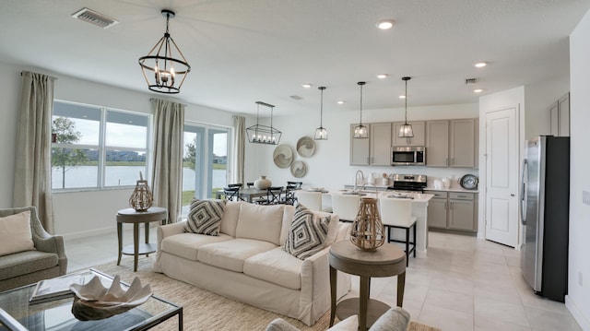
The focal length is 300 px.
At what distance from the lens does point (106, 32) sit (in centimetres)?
320

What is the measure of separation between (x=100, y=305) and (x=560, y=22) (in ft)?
14.1

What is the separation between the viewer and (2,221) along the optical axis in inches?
116

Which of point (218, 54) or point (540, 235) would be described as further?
point (218, 54)

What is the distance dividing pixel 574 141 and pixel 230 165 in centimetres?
697

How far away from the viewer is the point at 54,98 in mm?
4875

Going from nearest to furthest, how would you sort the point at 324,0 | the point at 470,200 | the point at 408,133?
the point at 324,0 < the point at 408,133 < the point at 470,200

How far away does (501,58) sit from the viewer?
3.72m

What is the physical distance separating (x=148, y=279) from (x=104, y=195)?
287 centimetres

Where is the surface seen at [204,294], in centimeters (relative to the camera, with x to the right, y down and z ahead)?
(-92, 131, 307)

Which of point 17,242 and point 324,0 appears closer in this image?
point 324,0

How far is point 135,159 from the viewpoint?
6.04m

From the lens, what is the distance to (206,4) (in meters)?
2.57

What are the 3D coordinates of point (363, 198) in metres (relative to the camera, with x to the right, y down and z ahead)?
(0.51, 0.25, 2.25)

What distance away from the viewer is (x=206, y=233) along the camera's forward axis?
3613mm

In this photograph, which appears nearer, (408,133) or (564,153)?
(564,153)

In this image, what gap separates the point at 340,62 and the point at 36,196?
4.86 metres

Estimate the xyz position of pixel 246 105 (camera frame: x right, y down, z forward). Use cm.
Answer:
(-115, -142, 717)

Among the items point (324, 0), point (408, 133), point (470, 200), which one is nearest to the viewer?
point (324, 0)

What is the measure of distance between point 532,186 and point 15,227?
5422mm

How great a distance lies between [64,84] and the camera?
493cm

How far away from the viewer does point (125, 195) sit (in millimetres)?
5840

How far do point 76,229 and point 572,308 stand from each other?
670 cm
